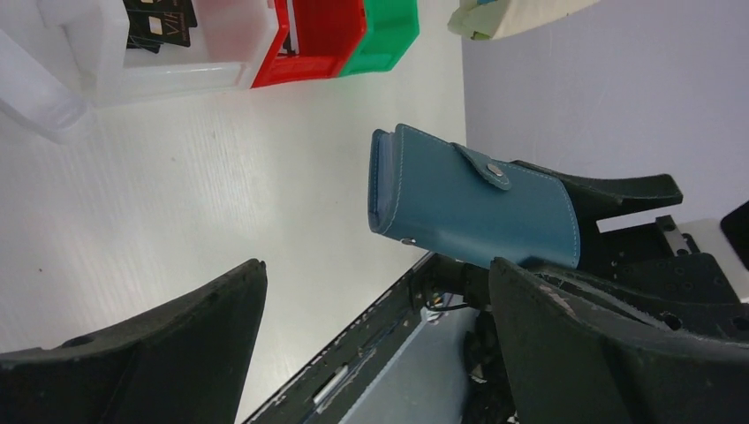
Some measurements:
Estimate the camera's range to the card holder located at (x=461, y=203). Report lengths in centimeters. around 18 cm
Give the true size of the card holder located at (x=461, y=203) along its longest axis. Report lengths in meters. around 0.11 m
